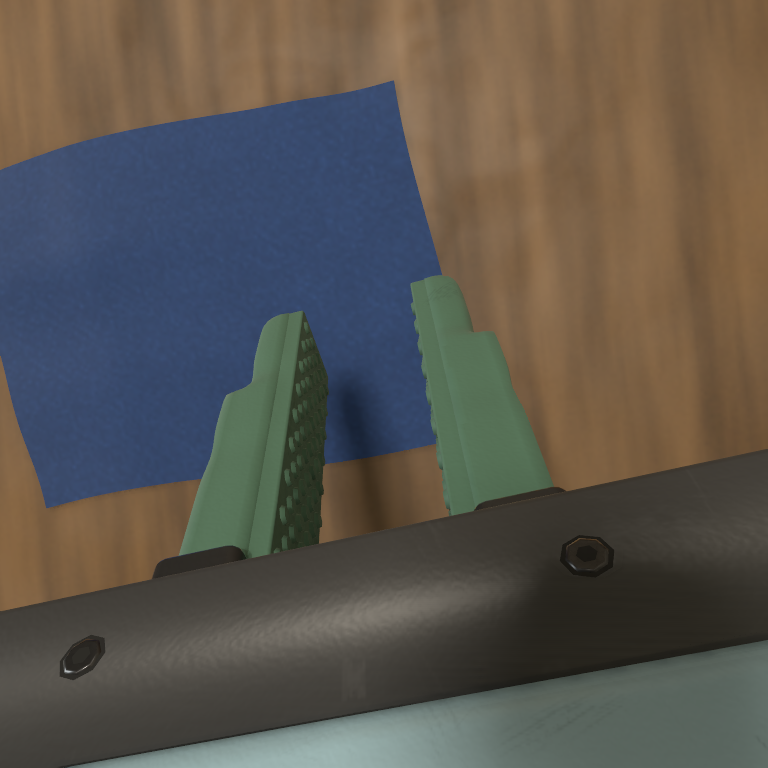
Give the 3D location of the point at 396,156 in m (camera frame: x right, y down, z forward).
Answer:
(0.004, -0.068, 0.190)

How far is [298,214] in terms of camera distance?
0.193 meters

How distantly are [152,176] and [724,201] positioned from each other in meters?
0.171

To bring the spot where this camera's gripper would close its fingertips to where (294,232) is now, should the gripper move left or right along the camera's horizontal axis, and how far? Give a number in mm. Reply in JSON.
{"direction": "left", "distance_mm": 23}

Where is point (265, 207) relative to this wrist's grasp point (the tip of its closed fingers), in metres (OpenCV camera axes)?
(-0.032, -0.041, 0.042)

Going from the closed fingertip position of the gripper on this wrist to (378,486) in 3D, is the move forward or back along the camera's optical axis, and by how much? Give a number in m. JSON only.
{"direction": "forward", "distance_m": 0.041}

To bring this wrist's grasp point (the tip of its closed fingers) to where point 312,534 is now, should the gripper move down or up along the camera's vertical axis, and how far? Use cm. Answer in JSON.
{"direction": "down", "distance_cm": 3.8}

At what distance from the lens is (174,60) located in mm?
198

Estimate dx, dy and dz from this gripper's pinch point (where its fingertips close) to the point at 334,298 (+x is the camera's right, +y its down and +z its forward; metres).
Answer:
(-0.011, -0.013, 0.040)

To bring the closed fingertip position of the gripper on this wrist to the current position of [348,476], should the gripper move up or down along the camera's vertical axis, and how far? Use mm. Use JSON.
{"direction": "down", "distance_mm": 41}

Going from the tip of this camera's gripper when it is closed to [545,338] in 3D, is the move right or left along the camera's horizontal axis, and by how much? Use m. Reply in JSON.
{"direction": "right", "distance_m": 0.052}

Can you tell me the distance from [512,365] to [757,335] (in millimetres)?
69

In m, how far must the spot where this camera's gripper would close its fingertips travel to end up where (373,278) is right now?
0.044

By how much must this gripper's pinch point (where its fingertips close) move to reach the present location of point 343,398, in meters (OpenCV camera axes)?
(-0.008, 0.017, 0.040)

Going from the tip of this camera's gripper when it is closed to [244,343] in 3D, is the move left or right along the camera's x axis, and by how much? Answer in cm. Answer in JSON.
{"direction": "left", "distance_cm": 3.9}

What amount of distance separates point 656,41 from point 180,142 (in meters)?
0.144

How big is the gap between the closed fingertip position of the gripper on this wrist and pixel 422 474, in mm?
58

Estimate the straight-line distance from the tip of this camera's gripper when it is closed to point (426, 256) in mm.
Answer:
48

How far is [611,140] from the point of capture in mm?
185

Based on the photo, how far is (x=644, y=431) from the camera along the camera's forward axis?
0.185m
